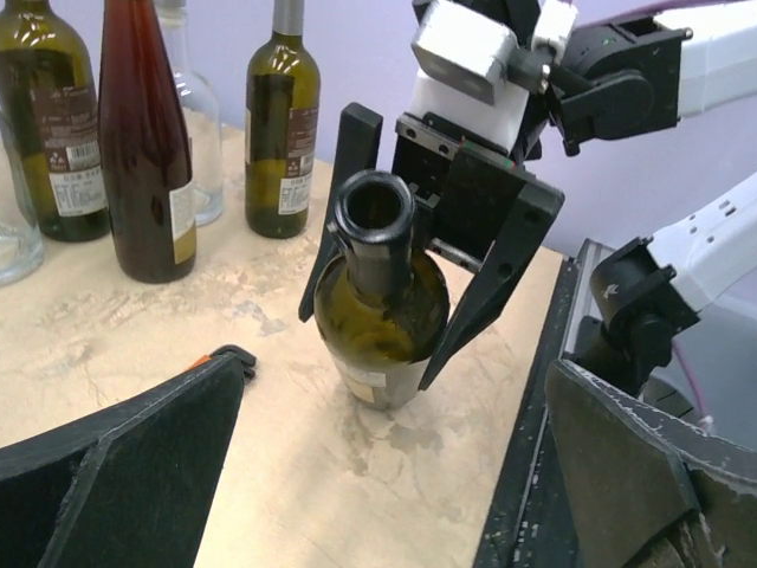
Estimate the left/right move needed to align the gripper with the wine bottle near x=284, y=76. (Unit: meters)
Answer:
0.124 meters left
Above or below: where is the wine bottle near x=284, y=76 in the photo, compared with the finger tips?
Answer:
above
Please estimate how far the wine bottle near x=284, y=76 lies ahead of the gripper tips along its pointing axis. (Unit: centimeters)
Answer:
40.3 centimeters
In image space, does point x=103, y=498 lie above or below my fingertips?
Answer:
below
